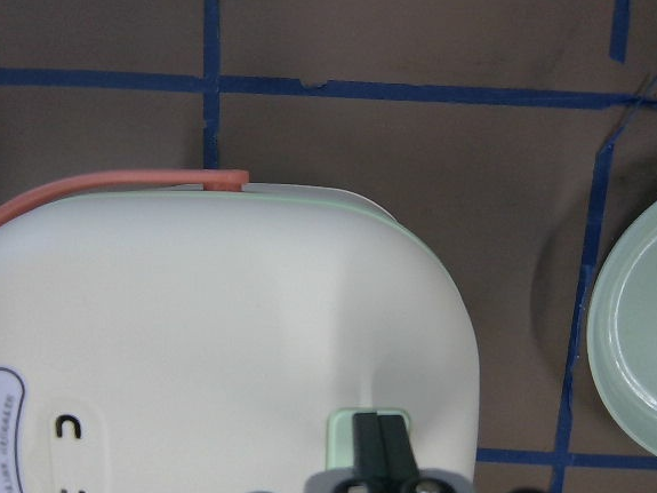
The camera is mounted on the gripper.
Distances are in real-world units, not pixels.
Q1. Please determine how far apart pixel 333,130 and pixel 550,488 are.
A1. 28.8 cm.

Q2. So how far away from us is pixel 511,446 in this picture?
A2. 35.9 cm.

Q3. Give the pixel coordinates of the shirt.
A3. No shirt in view, so I can't say.

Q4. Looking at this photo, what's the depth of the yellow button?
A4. There isn't a yellow button in this view.

Q5. Is there a button in this image?
A5. Yes.

